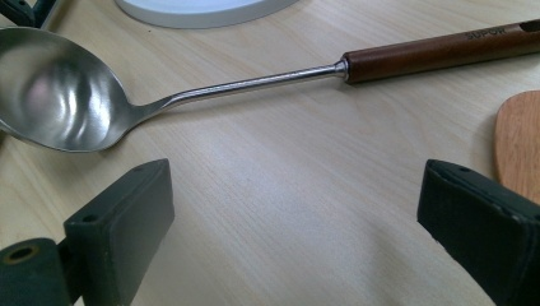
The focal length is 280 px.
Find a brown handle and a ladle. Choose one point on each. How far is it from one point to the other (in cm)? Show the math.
Brown handle: pixel (508, 41), depth ≈ 15.2 cm
Ladle: pixel (68, 111), depth ≈ 14.3 cm
Gap across the image ≈ 24.1 cm
Depth gap = 15.2 - 14.3 = 0.9 cm
Total distance = √(gap across the image² + depth gap²) = √(24.1² + 0.9²) = 24.1 cm
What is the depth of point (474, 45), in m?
0.152
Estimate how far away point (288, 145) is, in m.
0.147
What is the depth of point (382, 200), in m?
0.128
